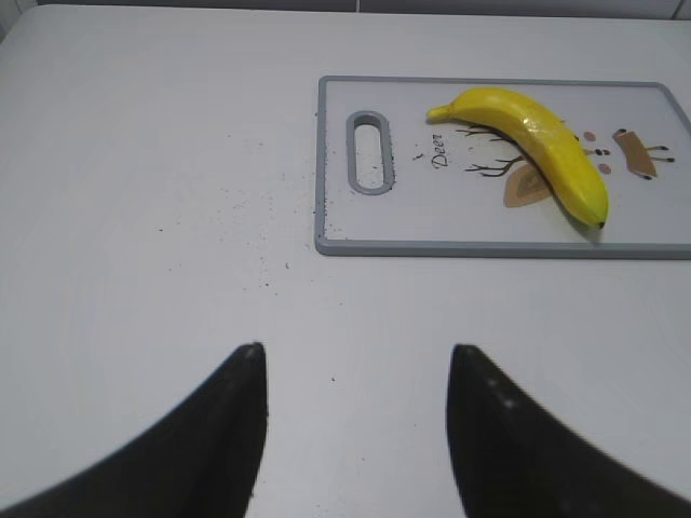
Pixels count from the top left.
Query: State the lateral offset of the board at pixel (334, 217) with respect to the gripper tips.
Result: 0.016 metres to the left
Query: find the forward offset of the board at pixel (334, 217) from the fingertips along the approach axis
Result: 0.309 metres
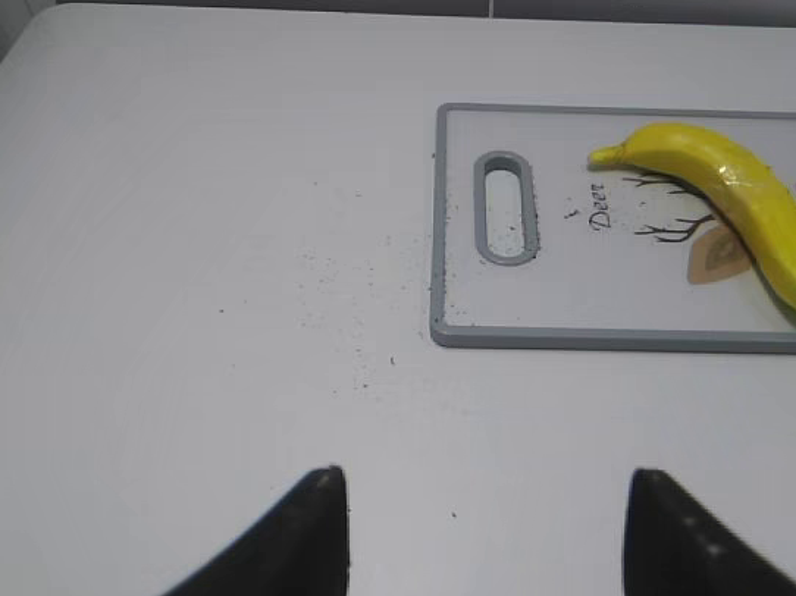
Query: State the lateral offset of the board at pixel (646, 316) with respect to the gripper tips.
Result: 0.097 metres to the right
Query: find the forward offset of the board at pixel (646, 316) from the fingertips along the approach axis
Result: 0.300 metres
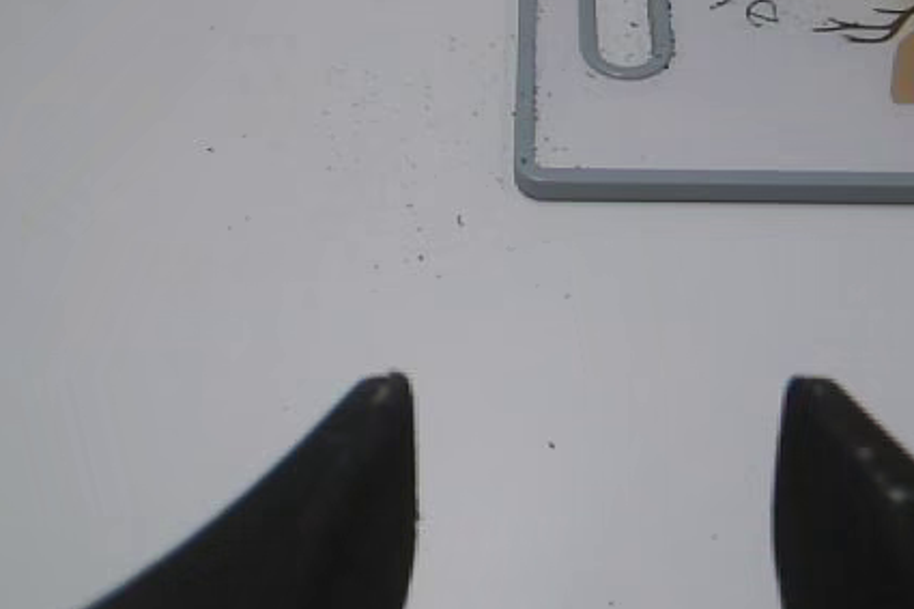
Query: State the lateral offset of the board at pixel (831, 181) with respect to the gripper tips.
Result: 0.095 metres to the right
Query: find the forward offset of the board at pixel (831, 181) from the fingertips along the approach axis
Result: 0.285 metres
